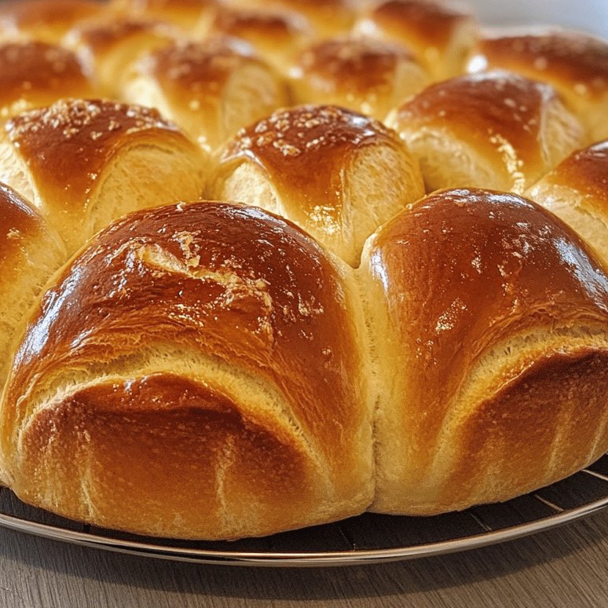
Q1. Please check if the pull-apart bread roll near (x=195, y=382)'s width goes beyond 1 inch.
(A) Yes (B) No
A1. A

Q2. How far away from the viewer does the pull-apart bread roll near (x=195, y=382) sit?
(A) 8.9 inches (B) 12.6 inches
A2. B

